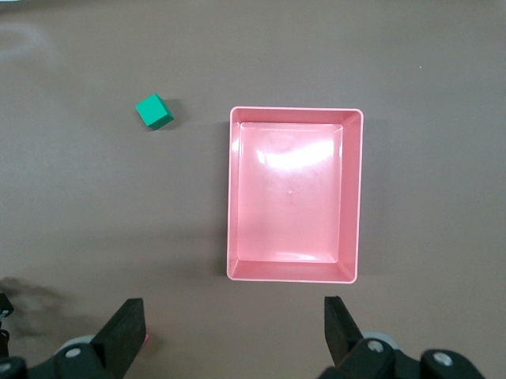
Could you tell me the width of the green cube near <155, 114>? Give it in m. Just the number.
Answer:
0.056
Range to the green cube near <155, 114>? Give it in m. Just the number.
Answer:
0.610
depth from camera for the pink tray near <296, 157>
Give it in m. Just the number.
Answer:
0.656
